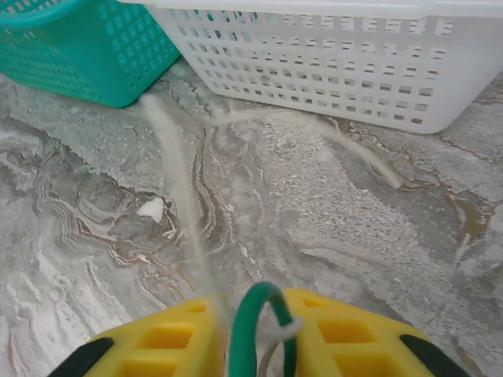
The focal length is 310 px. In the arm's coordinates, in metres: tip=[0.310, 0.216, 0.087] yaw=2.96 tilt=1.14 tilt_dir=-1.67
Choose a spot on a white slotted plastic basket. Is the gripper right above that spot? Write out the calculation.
White slotted plastic basket: at (402, 64)
Where the gripper would land: (284, 354)
Error right in the image ≈ 0.079 m
Error up in the image ≈ 0.115 m
Image right, in the arm's axes = (cos(yaw), sin(yaw)) = (cos(2.96), sin(2.96)) = (-0.984, 0.181)
Image up, in the arm's axes = (-sin(yaw), cos(yaw)) = (-0.181, -0.984)
Move = error right × image right + error up × image up = 0.079 × (-0.984, 0.181) + 0.115 × (-0.181, -0.984) = (-0.099, -0.099) m
Goal = tip + move = (0.310, 0.216) + (-0.099, -0.099) = (0.211, 0.117) m
Length of the move = √((-0.099)² + (-0.099)²) = 0.140 m
Lined up (within 0.02 m)? 0.140 ≥ 0.02, so no
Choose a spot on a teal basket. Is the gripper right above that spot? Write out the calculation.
Teal basket: at (100, 51)
Where the gripper would land: (284, 354)
Error right in the image ≈ -0.120 m
Error up in the image ≈ 0.205 m
Image right, in the arm's axes = (cos(yaw), sin(yaw)) = (cos(2.96), sin(2.96)) = (-0.984, 0.181)
Image up, in the arm's axes = (-sin(yaw), cos(yaw)) = (-0.181, -0.984)
Move = error right × image right + error up × image up = -0.120 × (-0.984, 0.181) + 0.205 × (-0.181, -0.984) = (0.081, -0.223) m
Goal = tip + move = (0.310, 0.216) + (0.081, -0.223) = (0.391, -0.007) m
Length of the move = √(0.081² + (-0.223)²) = 0.237 m
Lined up (within 0.02 m)? 0.237 ≥ 0.02, so no
